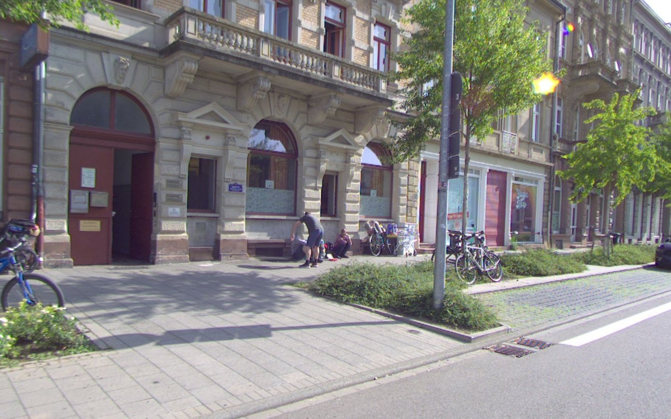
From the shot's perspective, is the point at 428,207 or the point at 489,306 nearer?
the point at 489,306

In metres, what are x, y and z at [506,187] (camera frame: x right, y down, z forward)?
(7.95, -0.96, 23.34)

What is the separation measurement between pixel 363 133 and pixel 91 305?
11.2 meters

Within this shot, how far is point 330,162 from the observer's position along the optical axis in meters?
15.2

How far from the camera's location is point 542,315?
8372 mm

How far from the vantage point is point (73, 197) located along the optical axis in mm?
10220

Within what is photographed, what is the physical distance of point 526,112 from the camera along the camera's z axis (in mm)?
24221

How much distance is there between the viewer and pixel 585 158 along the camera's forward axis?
18.9 meters

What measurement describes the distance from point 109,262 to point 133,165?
2.64 meters

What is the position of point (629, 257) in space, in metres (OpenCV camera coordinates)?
(11.06, 1.75, 19.04)

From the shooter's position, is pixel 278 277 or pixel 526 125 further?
pixel 526 125

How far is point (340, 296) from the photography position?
329 inches

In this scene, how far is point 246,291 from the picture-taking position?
8.47 meters

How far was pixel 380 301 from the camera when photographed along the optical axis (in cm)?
812

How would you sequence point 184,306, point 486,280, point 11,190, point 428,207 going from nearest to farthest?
point 184,306 < point 11,190 < point 486,280 < point 428,207

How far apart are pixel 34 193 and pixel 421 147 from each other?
8630 millimetres

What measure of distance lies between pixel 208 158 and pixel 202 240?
6.89 feet

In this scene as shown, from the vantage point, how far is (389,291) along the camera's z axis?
8.54 m

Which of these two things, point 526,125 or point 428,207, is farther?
point 526,125

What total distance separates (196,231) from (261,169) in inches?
202

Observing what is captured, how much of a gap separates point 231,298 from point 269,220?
6.27 metres

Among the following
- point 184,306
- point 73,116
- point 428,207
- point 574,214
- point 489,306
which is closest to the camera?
point 184,306

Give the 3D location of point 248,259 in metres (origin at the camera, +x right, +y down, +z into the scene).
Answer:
(-2.35, 1.31, 12.82)
